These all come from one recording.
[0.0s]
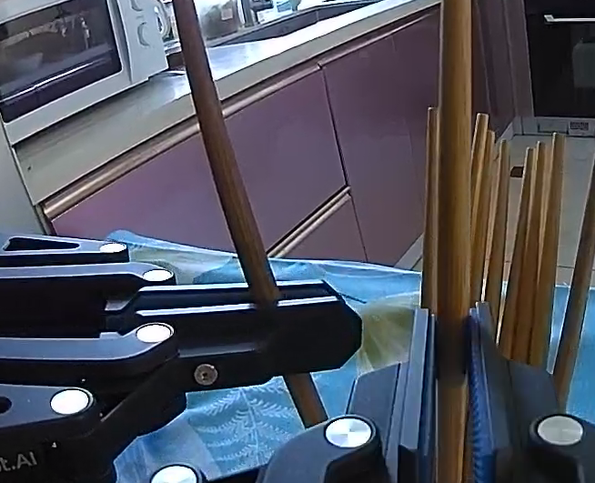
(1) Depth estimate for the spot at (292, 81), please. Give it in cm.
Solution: around 117.4 cm
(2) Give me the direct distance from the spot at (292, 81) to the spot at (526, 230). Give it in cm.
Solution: around 104.0 cm
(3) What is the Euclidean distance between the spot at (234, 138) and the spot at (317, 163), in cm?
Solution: around 28.2 cm
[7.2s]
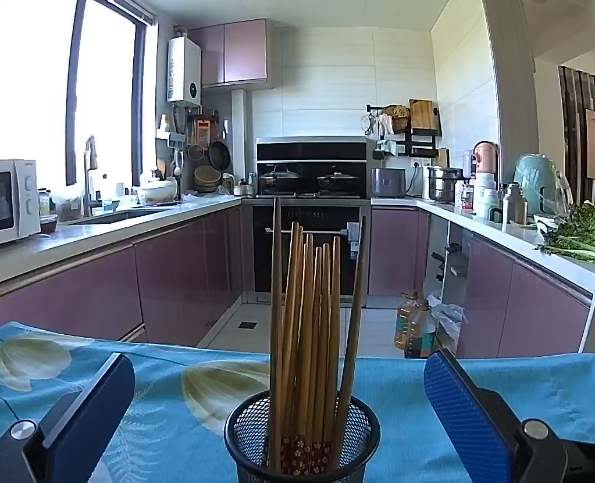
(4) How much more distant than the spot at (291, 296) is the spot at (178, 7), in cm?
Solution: around 195.0 cm
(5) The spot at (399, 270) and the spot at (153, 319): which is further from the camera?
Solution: the spot at (399, 270)
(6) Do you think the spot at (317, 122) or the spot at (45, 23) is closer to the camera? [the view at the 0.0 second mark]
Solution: the spot at (45, 23)
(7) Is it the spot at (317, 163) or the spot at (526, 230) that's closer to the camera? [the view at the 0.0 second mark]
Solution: the spot at (526, 230)
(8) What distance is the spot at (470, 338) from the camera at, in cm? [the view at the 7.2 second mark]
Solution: around 132.4 cm
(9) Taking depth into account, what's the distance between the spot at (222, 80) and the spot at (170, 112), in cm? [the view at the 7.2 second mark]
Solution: around 53.4 cm
